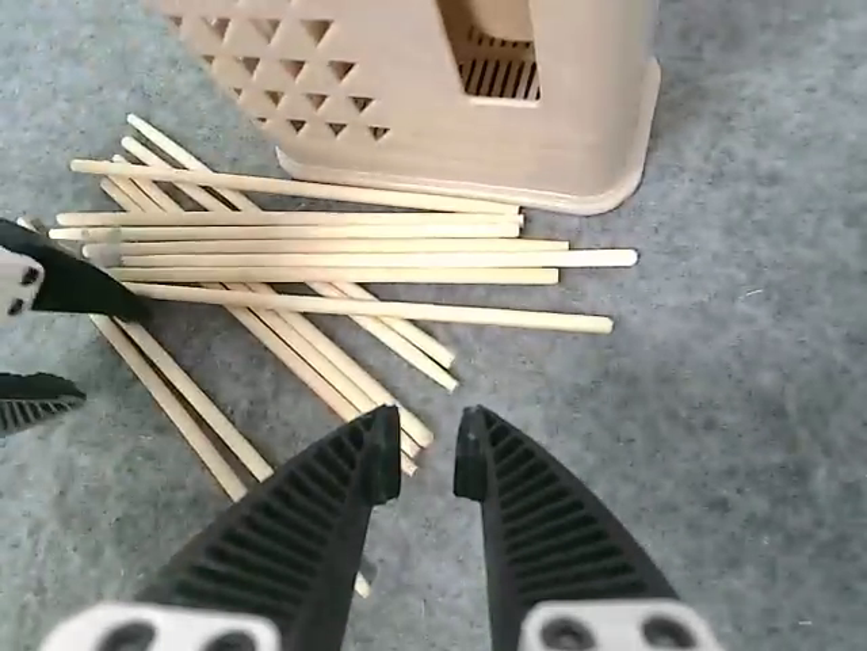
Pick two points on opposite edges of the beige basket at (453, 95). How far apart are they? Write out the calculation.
Real size ~ 14.8 cm
Opposite edges: (240, 107), (653, 107)
Size in the image = 653 - 240 = 413 px
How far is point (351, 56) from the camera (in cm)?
17.2
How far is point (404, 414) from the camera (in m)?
0.209
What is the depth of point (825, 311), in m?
0.192
